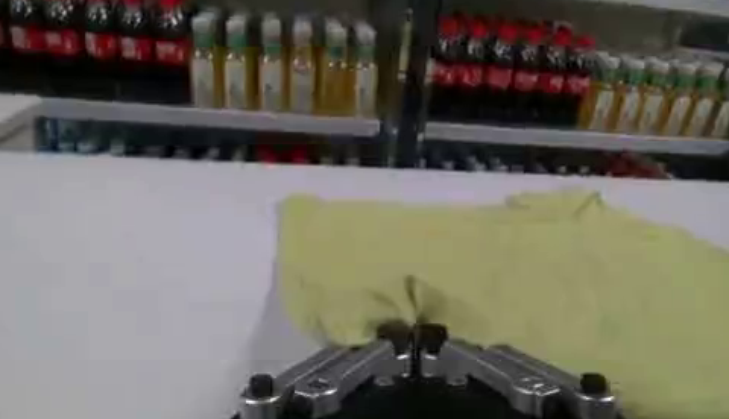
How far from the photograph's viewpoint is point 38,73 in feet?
3.572

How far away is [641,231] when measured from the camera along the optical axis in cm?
61.3

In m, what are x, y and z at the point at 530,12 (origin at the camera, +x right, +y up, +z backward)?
(0.480, 0.567, -1.424)

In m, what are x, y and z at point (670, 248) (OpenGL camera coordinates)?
(0.364, -0.046, -0.581)

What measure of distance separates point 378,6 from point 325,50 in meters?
0.204

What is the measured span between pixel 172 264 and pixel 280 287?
0.100 metres

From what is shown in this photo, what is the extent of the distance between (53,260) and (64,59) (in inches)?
32.26

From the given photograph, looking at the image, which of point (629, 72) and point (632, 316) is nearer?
point (632, 316)

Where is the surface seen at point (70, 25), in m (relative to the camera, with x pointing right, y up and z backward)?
(-0.610, 0.383, -1.052)

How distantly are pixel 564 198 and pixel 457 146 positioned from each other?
0.835m

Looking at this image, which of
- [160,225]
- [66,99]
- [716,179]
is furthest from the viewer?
[716,179]

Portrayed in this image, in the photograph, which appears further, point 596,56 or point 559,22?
point 559,22

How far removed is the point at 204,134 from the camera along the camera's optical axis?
1.364 m

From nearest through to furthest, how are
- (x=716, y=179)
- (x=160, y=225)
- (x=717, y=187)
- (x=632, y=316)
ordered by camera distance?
(x=632, y=316) < (x=160, y=225) < (x=717, y=187) < (x=716, y=179)

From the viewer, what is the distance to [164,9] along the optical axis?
1.076m

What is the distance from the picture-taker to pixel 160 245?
1.552 ft

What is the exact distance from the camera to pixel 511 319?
1.387 ft

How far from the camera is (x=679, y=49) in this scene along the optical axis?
4.957 ft

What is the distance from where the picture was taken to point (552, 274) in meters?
0.500

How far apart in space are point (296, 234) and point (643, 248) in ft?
1.314

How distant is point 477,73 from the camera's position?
1206 mm

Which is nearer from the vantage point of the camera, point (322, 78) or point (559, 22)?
point (322, 78)

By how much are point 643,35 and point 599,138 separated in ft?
1.755
